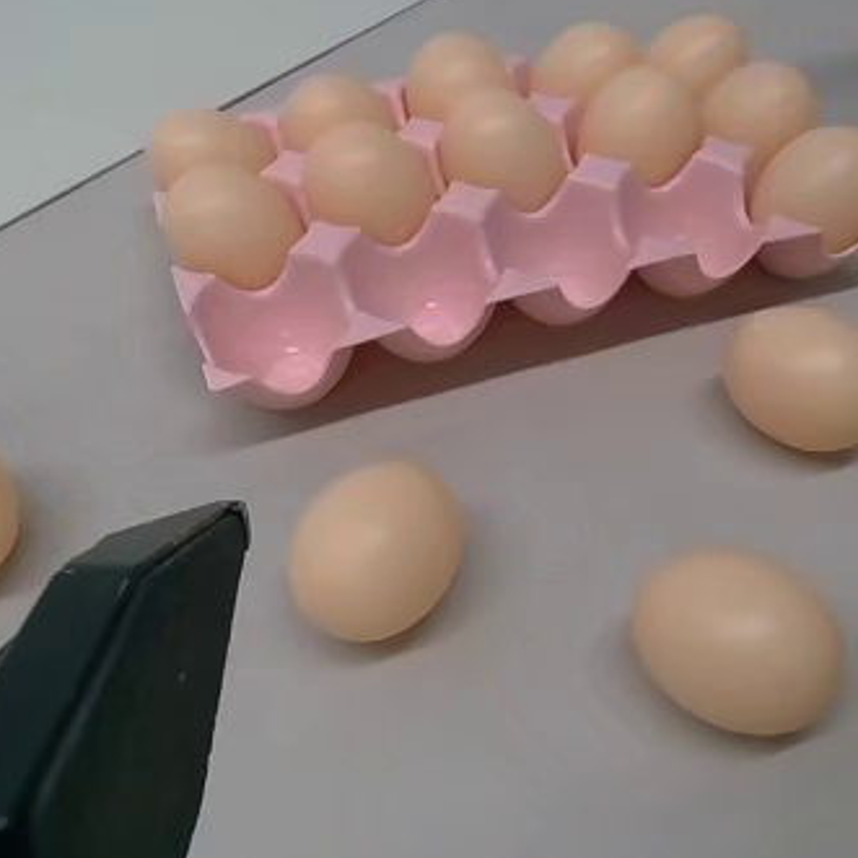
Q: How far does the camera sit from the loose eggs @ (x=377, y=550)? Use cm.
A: I'd estimate 23.0cm.
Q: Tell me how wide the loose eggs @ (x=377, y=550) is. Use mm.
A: 46mm
